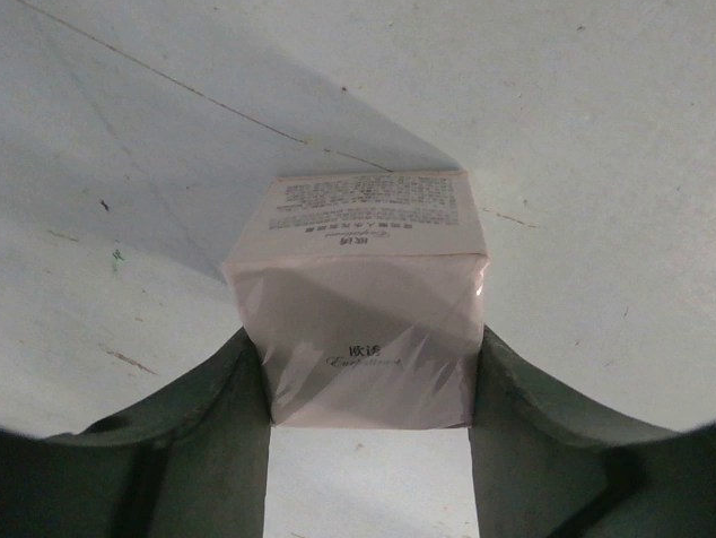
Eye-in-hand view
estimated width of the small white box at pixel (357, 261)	5.5 cm.
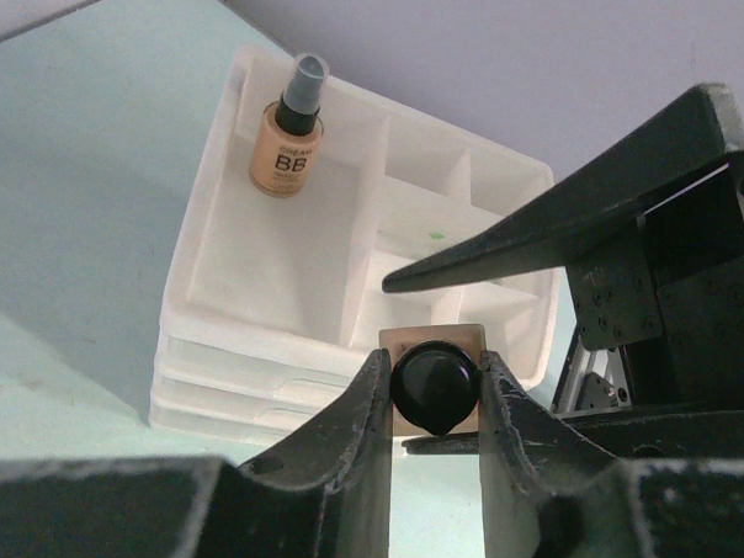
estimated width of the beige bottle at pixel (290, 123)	3.4 cm.
